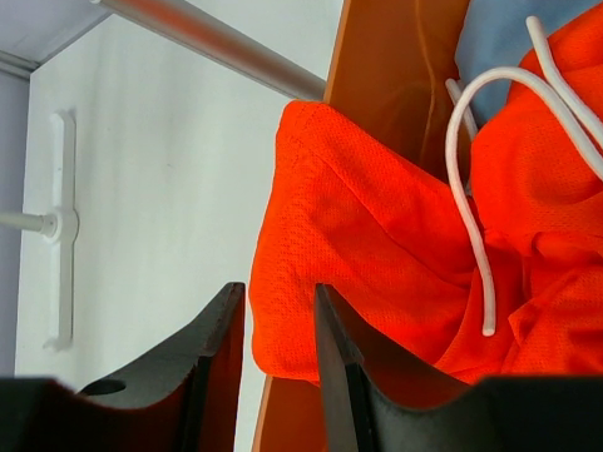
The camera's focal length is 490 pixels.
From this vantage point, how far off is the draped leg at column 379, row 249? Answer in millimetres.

The depth is 266 mm.

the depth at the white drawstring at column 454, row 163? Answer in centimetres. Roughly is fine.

About 27 cm from the camera.

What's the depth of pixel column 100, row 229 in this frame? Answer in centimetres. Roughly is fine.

I'd estimate 68 cm.

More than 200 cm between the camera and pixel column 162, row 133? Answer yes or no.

no

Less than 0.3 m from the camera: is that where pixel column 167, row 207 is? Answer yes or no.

no

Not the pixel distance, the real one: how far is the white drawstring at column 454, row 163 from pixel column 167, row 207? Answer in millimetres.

About 412 mm, straight-line.

